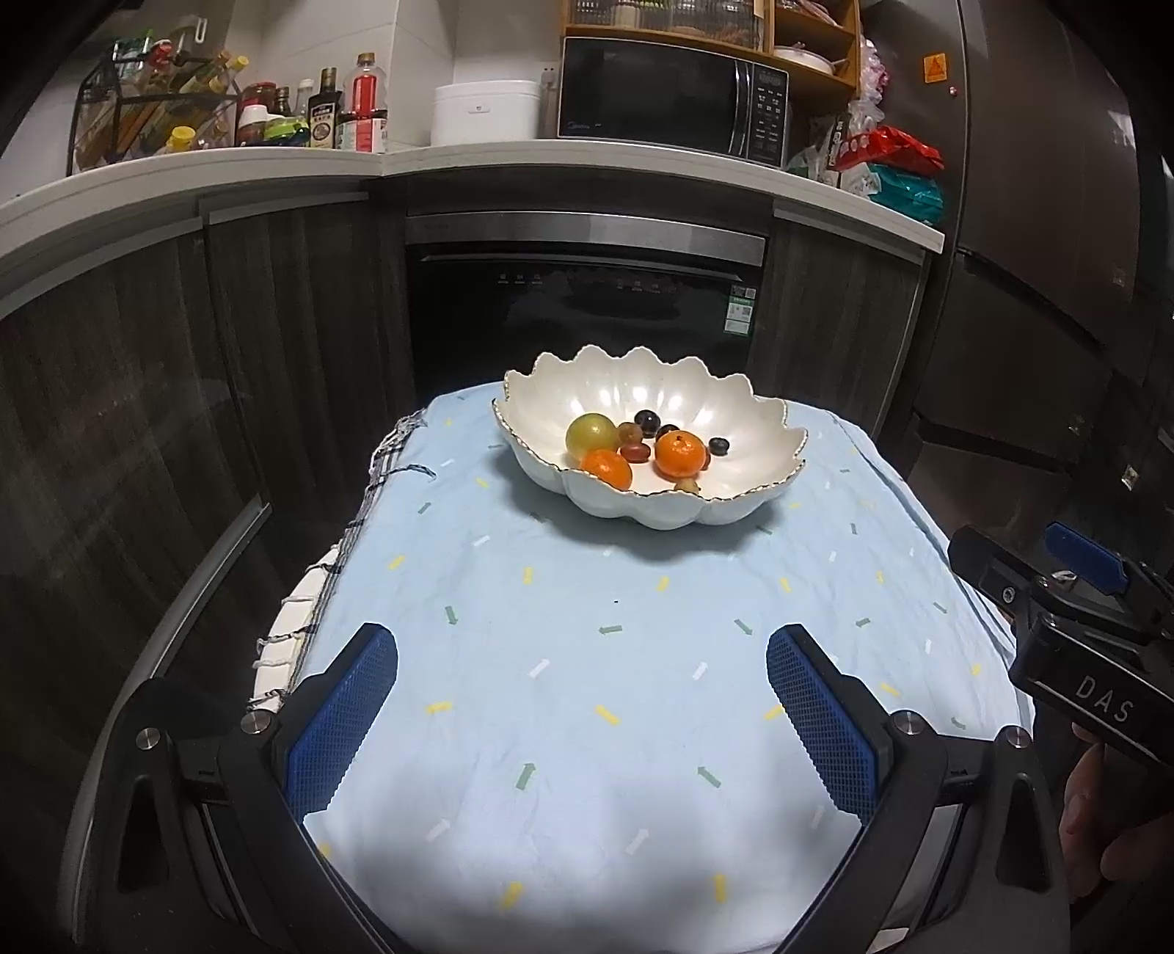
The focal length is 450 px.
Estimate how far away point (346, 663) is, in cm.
8.4
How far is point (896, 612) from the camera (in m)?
0.28
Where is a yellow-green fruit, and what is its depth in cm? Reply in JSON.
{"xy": [593, 432], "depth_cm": 38.2}
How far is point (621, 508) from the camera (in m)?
0.31
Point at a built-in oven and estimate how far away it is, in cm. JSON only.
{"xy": [503, 289], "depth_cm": 65.5}
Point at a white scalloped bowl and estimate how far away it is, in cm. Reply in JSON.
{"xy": [540, 405], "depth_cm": 44.0}
